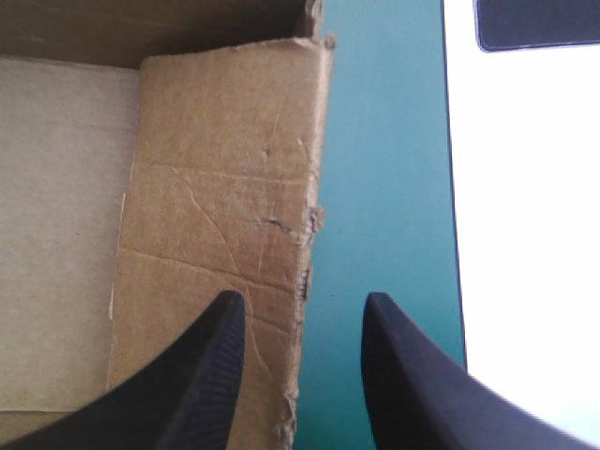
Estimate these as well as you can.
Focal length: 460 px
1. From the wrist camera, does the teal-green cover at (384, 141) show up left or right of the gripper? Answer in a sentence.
To grasp the teal-green cover at (384, 141), the jaws have to slide right.
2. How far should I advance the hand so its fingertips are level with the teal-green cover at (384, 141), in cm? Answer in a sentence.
The approach-axis offset between the TCP and the teal-green cover at (384, 141) is 14.2 cm.
